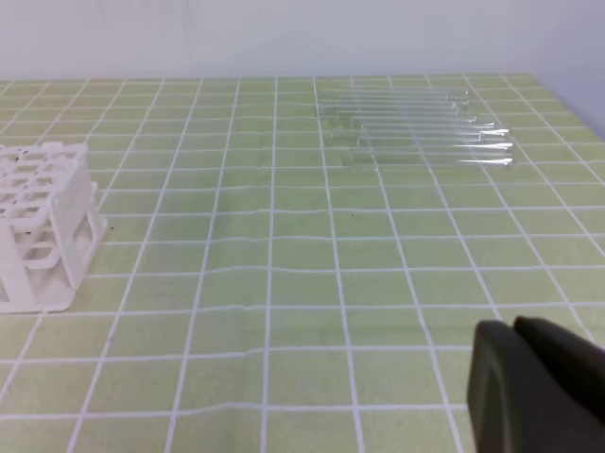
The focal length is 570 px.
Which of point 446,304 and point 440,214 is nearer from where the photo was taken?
point 446,304

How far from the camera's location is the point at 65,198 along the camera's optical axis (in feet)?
1.171

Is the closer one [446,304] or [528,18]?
[446,304]

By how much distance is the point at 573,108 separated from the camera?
72.8cm

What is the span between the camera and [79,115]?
0.624 meters

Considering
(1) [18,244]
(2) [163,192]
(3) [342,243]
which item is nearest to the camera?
(1) [18,244]

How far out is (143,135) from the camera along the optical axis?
1.907 ft

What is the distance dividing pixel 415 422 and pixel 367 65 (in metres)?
0.538

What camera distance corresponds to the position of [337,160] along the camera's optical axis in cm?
53.0

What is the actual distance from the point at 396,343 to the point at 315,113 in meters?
0.357

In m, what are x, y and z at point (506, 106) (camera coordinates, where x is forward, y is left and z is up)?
(0.637, -0.234, 0.150)

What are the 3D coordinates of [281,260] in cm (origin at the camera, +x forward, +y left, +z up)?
(40.1, 0.8, -1.3)

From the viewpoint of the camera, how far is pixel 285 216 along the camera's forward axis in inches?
17.73

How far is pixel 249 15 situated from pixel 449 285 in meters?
0.457

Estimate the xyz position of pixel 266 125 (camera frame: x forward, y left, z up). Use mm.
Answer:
(600, 28, 121)

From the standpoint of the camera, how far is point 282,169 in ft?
1.701

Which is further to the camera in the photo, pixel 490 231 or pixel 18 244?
pixel 490 231

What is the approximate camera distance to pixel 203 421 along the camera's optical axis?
0.287 meters

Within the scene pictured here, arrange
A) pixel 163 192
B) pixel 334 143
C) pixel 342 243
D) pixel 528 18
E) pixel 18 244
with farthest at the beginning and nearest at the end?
pixel 528 18 > pixel 334 143 > pixel 163 192 > pixel 342 243 > pixel 18 244

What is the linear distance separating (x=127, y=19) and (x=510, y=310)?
22.10 inches

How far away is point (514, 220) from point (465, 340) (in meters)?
0.149

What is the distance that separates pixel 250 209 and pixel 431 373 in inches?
8.20

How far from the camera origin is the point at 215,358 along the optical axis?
1.058 feet
